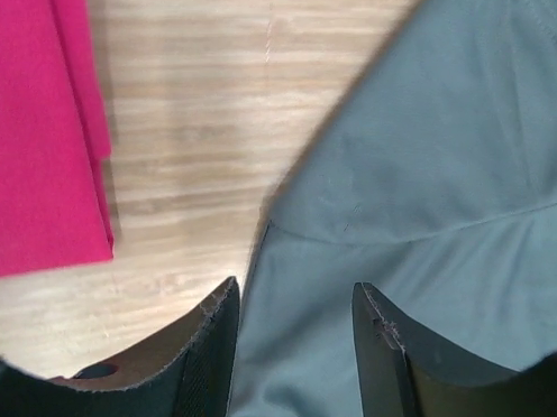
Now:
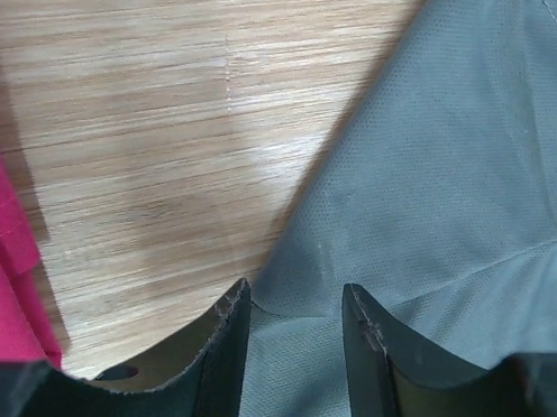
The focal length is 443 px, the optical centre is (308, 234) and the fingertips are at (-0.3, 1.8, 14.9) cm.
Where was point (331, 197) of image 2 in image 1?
[342, 143]
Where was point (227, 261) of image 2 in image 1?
[253, 185]
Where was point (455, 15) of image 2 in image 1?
[452, 6]
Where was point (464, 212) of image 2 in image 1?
[454, 174]
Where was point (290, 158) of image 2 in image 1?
[312, 106]
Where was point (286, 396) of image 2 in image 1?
[291, 312]
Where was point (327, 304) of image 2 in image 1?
[333, 233]
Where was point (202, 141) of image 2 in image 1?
[245, 82]
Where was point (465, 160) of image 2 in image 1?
[457, 129]
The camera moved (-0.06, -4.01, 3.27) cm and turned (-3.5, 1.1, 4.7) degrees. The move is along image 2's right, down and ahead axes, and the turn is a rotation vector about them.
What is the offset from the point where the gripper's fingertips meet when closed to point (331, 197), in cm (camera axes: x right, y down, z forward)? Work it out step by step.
Same point in image 1: (342, 143)
Lens distortion: small
With the camera's turn undone = (342, 143) rotated by (3.5, -1.1, -4.7) degrees = (325, 112)
Parallax in y = 112 − 197 = -85 px
Pixels from centre = 112 − 234 = -122 px
Depth = (focal length × move down − pixels from centre × move ahead) ÷ parallax = (443 × (-4.01) − (-122) × 3.27) ÷ (-85) = (-1776.43 − (-398.94)) ÷ (-85) = -1377.49 ÷ (-85) = 16.2 cm
Right of the camera = (x − centre x) × depth ÷ focal length = (331 − 308) × 16.2 ÷ 443 = 0.8 cm
Down from the camera = (y − centre y) × depth ÷ focal length = (197 − 234) × 16.2 ÷ 443 = -1.4 cm
From the fingertips = (right, down, depth) − fingertips = (0.8, -1.4, 16.2) − (-0.3, 1.8, 14.9) = (1.1, -3.2, 1.3) cm
Between the fingers? no
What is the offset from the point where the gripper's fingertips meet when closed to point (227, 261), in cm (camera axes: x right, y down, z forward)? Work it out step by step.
Same point in image 1: (253, 185)
Lens distortion: small
With the camera's turn undone = (253, 185) rotated by (3.5, -1.1, -4.7) degrees = (239, 162)
Parallax in y = 162 − 261 = -99 px
Pixels from centre = 162 − 234 = -72 px
Depth = (focal length × move down − pixels from centre × move ahead) ÷ parallax = (443 × (-4.01) − (-72) × 3.27) ÷ (-99) = (-1776.43 − (-235.44)) ÷ (-99) = -1540.99 ÷ (-99) = 15.6 cm
Right of the camera = (x − centre x) × depth ÷ focal length = (227 − 308) × 15.6 ÷ 443 = -2.9 cm
Down from the camera = (y − centre y) × depth ÷ focal length = (261 − 234) × 15.6 ÷ 443 = 1.0 cm
From the fingertips = (right, down, depth) − fingertips = (-2.9, 1.0, 15.6) − (-0.3, 1.8, 14.9) = (-2.6, -0.8, 0.7) cm
Between the fingers? maybe
